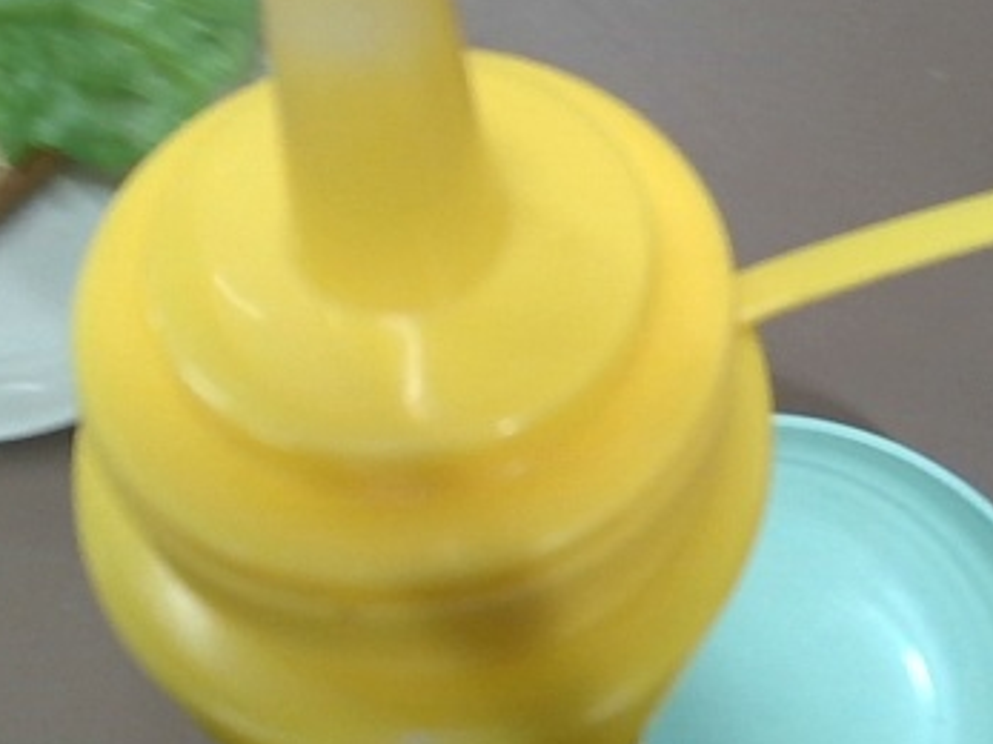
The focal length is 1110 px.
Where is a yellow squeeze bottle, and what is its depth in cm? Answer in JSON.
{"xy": [422, 453], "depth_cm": 6.2}
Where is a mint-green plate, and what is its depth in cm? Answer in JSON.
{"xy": [891, 668], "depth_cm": 32.4}
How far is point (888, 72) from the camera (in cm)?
32.5
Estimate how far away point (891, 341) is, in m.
0.327
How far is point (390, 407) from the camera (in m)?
0.062
